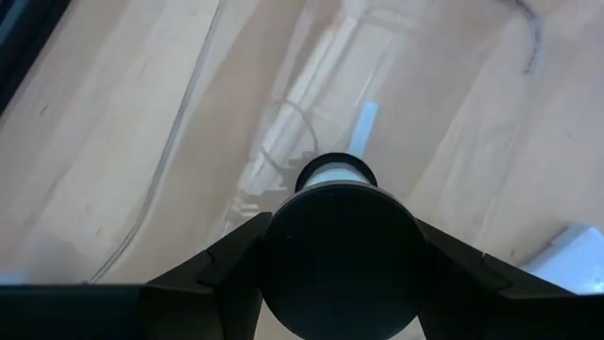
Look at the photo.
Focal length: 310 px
Quick one: depth of the spot at pixel (439, 308)? Round it. Maybe 8 centimeters.
Quick one: depth of the spot at pixel (306, 227)? Round it. Maybe 8 centimeters.
Quick one: depth of the spot at pixel (16, 249)? Round it. Maybe 18 centimeters.
Quick one: depth of the spot at pixel (465, 272)? Round it. Maybe 7 centimeters.
